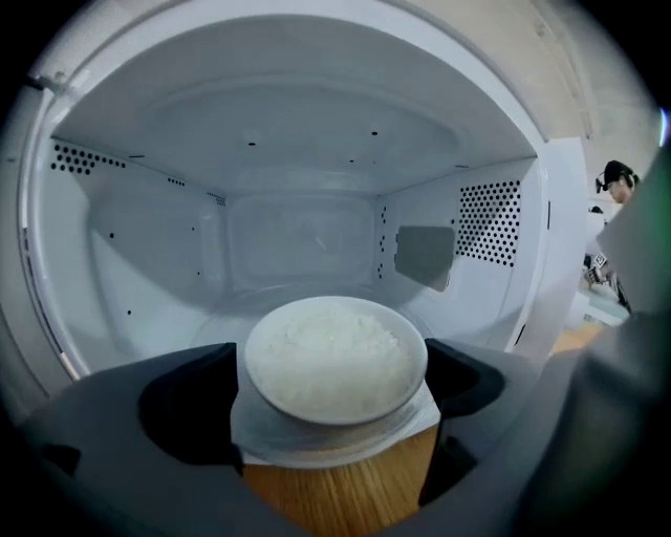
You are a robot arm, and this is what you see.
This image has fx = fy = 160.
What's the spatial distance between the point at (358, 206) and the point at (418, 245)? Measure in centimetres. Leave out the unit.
14.0
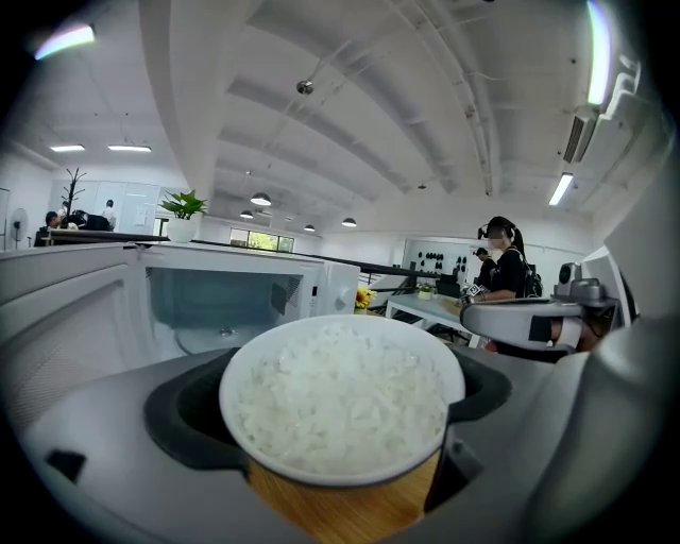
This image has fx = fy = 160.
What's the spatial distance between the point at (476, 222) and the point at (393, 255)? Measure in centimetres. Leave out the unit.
307.5
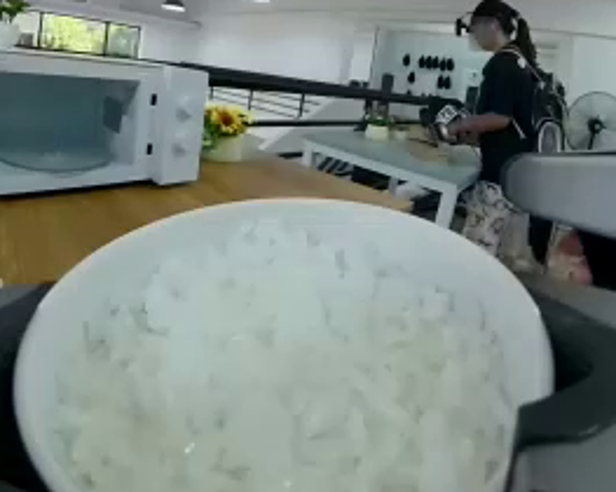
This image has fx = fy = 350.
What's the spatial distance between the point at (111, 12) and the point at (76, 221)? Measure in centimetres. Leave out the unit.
651.0
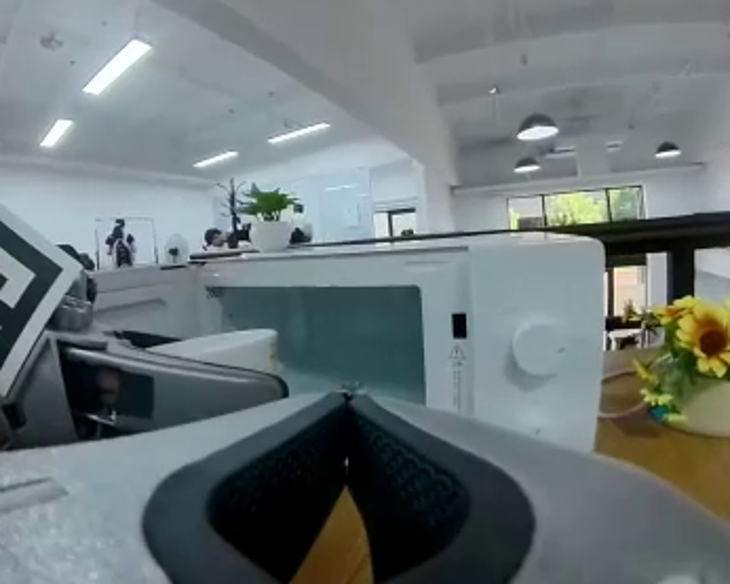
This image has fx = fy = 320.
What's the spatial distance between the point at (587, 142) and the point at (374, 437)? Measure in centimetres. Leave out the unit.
677.2
